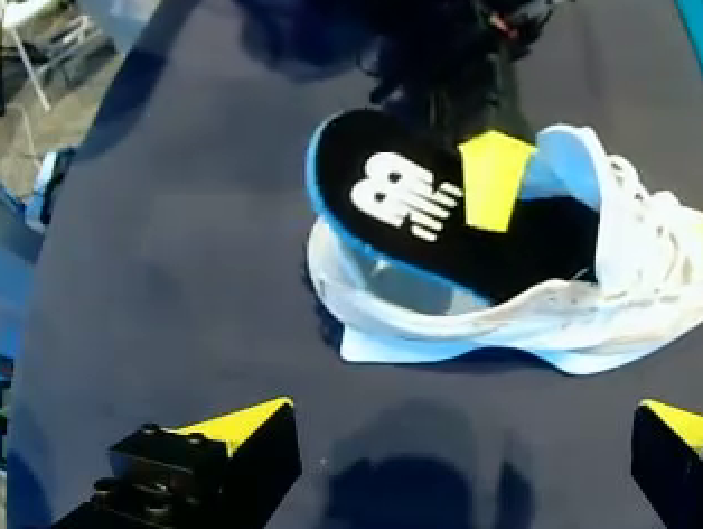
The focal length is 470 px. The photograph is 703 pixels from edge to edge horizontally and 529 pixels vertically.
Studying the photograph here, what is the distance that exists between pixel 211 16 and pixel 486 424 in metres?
0.492

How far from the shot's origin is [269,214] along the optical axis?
363mm

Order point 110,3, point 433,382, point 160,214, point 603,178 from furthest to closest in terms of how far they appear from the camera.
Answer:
point 110,3
point 160,214
point 433,382
point 603,178

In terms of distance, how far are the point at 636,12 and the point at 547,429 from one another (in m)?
0.453

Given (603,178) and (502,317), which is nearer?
(603,178)

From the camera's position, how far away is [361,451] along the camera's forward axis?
29.1 centimetres

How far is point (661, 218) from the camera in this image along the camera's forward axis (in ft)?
0.737

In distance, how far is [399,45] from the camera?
0.765 ft

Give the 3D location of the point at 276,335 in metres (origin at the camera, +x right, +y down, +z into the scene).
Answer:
(-0.054, 0.049, 0.328)

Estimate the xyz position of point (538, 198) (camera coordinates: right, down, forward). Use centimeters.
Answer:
(9.1, -3.2, 21.7)

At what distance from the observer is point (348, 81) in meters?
0.402

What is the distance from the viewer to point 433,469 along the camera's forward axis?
0.280m

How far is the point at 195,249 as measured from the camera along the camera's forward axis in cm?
36.1

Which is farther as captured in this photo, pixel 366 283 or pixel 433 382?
pixel 433 382

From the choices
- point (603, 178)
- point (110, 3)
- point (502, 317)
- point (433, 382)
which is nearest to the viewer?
point (603, 178)

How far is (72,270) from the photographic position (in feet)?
1.229

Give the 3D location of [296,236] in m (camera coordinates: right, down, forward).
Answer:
(-0.042, -0.020, 0.353)

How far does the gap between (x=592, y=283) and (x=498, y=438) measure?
0.425 ft

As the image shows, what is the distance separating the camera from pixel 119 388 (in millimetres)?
330

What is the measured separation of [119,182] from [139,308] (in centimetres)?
12.7

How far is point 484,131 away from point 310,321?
0.190m

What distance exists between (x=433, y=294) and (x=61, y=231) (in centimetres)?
36.2

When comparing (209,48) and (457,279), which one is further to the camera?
(209,48)
